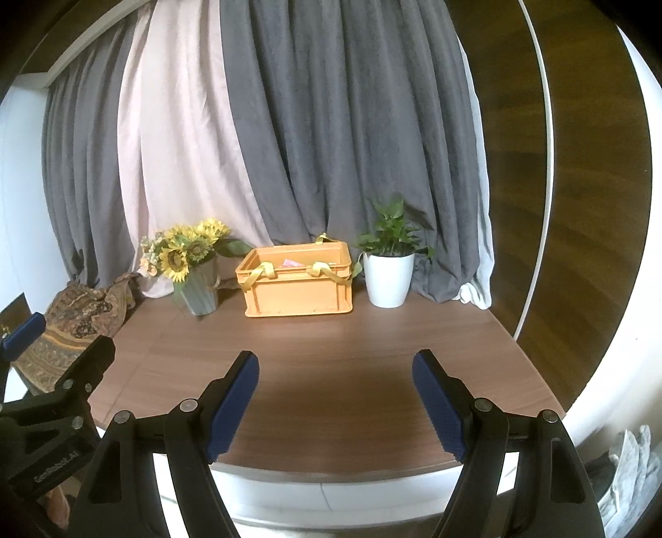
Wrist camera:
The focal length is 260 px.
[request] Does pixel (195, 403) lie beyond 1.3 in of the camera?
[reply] Yep
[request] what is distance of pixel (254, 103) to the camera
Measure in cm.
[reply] 53.8
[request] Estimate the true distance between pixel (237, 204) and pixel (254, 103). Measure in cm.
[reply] 30.6
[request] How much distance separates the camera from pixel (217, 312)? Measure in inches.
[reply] 27.5
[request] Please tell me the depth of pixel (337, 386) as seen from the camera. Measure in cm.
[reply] 44.6
